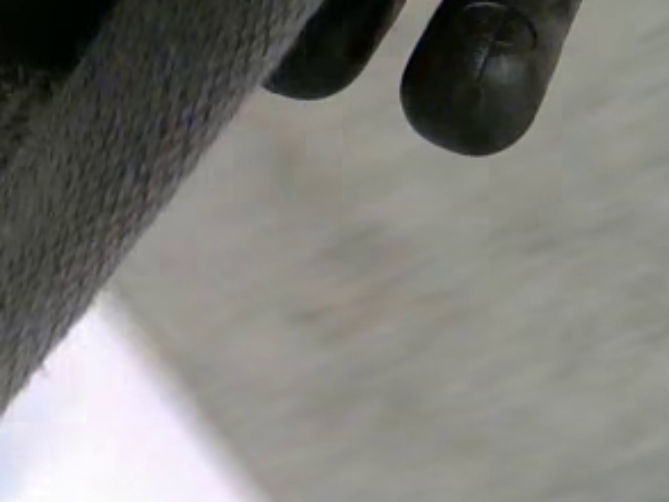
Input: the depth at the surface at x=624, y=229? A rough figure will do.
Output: 540 mm
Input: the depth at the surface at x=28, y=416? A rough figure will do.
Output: 461 mm
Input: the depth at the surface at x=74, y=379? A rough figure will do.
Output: 515 mm
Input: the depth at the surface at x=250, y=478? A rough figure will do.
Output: 611 mm
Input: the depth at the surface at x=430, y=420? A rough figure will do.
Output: 585 mm
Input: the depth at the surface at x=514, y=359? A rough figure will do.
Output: 567 mm
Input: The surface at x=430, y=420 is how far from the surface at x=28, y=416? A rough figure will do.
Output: 249 mm
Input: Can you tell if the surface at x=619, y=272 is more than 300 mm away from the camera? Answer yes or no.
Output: yes
